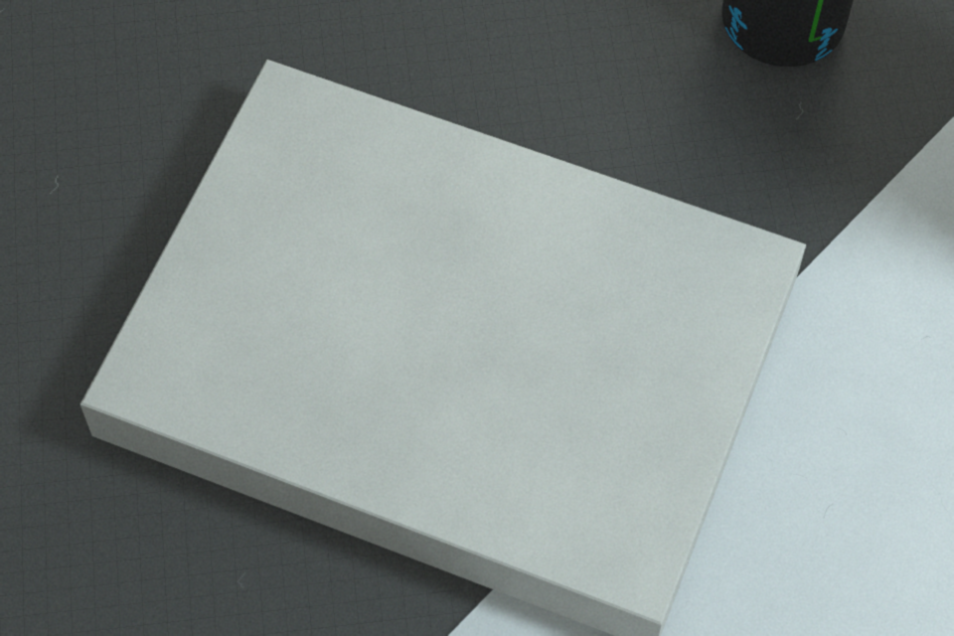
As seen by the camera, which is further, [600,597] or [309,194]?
[309,194]

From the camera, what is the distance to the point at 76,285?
2.756 feet

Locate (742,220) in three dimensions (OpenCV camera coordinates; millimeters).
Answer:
(108, -40, 855)

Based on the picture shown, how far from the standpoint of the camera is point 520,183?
2.708ft

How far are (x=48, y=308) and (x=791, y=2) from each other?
1.051ft

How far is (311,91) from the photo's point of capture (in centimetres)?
84.5

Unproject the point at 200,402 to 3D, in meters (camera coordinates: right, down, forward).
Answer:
(-0.103, 0.031, 0.781)

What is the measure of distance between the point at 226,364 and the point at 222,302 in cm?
2.6

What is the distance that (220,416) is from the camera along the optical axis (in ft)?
2.554

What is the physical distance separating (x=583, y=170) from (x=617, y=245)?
0.036 meters

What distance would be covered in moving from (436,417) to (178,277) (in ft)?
0.378

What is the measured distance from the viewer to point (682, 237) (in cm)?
81.4

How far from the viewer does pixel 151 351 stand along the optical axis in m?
0.791

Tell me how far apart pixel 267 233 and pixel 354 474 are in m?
0.107

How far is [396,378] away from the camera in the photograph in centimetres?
78.6

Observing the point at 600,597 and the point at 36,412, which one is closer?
the point at 600,597

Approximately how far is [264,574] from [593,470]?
5.07 inches

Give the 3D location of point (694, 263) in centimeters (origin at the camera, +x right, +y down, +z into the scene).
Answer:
(8.3, -2.1, 80.9)

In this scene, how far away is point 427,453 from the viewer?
2.533ft

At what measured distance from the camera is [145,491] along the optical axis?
799mm
